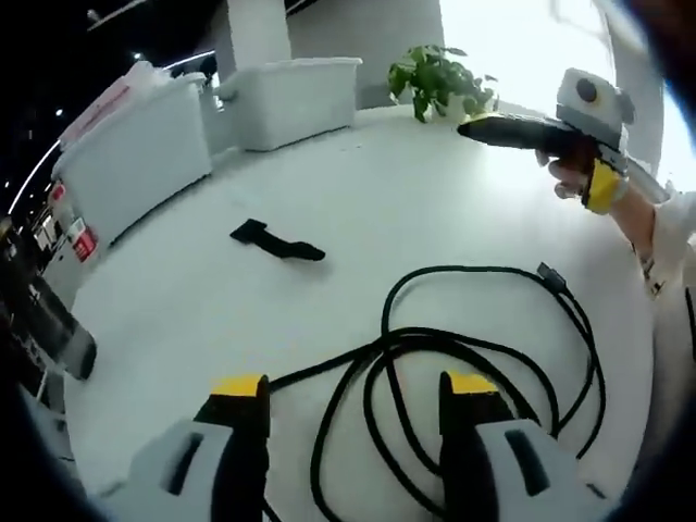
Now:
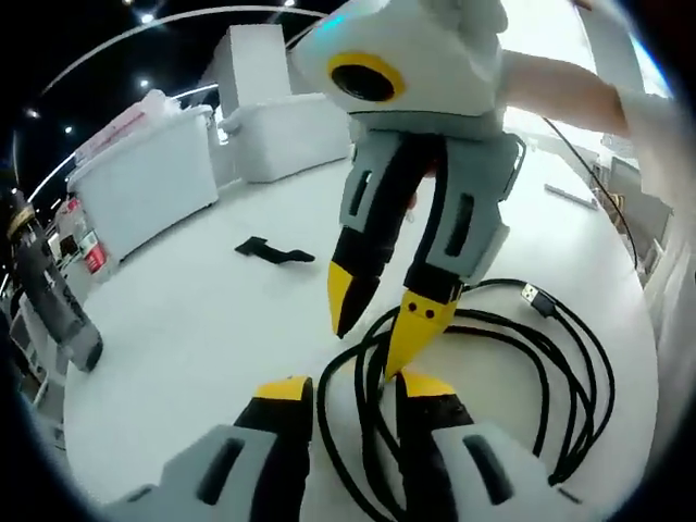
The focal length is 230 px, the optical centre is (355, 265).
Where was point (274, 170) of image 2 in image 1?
[274, 137]
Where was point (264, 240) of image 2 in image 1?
[264, 225]
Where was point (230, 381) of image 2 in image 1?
hidden
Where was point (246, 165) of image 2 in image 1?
[243, 132]
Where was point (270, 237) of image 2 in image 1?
[269, 221]
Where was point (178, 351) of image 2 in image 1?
[177, 368]
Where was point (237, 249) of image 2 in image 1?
[233, 235]
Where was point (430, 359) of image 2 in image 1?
hidden
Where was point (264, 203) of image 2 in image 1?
[262, 176]
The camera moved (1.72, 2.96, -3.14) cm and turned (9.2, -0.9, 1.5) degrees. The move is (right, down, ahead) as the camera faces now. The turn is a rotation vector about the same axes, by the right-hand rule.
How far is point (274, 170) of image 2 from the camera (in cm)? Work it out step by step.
In image 1: (274, 137)
Lens distortion: too large to triangulate
Depth by eye ≈ 57.3 cm
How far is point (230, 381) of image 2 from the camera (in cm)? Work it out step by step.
In image 1: hidden, so can't triangulate
Depth by eye ≈ 12.7 cm
